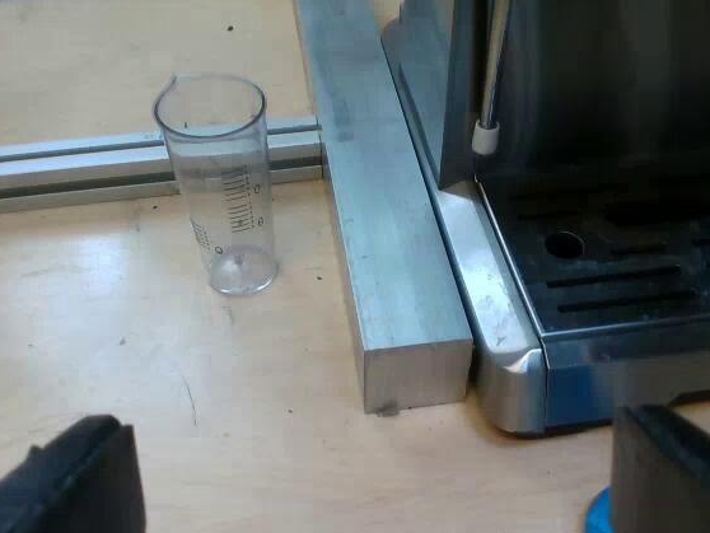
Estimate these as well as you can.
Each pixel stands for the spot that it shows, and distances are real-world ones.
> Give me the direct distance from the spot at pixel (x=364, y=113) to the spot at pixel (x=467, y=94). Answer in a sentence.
The estimated distance from the spot at pixel (x=467, y=94) to the spot at pixel (x=364, y=113) is 10.5 cm.
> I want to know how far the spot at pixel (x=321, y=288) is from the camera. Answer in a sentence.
The spot at pixel (x=321, y=288) has a depth from the camera of 43.4 cm.
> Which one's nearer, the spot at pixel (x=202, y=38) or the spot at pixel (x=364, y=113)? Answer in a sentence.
Of the spot at pixel (x=202, y=38) and the spot at pixel (x=364, y=113), the camera is closer to the spot at pixel (x=364, y=113).
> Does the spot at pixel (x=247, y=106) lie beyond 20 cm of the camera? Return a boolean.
True
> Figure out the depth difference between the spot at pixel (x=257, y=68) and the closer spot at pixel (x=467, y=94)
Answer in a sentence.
Relative to the spot at pixel (x=467, y=94), the spot at pixel (x=257, y=68) is further back by 21.7 cm.
